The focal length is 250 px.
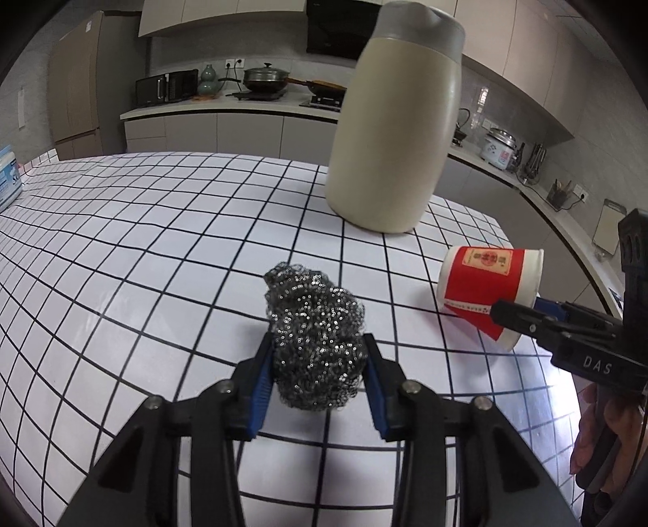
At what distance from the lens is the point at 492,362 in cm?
16.5

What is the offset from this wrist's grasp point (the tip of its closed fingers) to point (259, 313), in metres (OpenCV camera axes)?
(-0.040, -0.008, 0.039)

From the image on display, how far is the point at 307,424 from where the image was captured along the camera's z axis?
122mm

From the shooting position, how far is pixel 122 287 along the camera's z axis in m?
0.16

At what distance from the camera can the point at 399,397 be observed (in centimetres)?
6.9

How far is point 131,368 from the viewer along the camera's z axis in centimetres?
11.9

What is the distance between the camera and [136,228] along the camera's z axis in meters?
0.21

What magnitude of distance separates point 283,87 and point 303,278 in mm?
1761

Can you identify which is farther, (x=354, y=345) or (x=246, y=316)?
(x=246, y=316)

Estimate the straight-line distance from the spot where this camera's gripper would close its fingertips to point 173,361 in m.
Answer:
0.09

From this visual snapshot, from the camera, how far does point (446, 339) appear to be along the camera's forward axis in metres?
0.18

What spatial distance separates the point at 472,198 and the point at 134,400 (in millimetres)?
1827

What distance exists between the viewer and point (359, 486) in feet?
0.32

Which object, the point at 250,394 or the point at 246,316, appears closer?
the point at 250,394

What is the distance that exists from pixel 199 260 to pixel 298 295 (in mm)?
130

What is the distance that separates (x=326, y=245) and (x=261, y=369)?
0.550 feet

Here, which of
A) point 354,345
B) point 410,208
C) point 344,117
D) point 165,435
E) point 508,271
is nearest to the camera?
point 165,435

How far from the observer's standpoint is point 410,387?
0.07 m

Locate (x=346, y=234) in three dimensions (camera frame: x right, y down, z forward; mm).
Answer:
(31, -43, 251)

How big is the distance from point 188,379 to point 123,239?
17.1 centimetres

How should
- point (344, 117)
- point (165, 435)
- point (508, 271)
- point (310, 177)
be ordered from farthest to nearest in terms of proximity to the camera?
point (310, 177), point (344, 117), point (508, 271), point (165, 435)

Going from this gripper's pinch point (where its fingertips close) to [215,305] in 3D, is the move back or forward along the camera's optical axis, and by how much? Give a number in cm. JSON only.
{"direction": "forward", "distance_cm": 3.7}

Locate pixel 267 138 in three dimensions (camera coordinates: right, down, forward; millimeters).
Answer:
(-290, -821, 1284)

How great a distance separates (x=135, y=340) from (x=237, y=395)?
0.12 m

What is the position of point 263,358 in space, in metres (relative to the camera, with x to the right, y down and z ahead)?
(-0.020, 0.030, 0.086)

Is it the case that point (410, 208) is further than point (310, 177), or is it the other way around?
point (310, 177)

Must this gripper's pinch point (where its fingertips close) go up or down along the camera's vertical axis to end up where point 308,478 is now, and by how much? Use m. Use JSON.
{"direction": "down", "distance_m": 0.073}
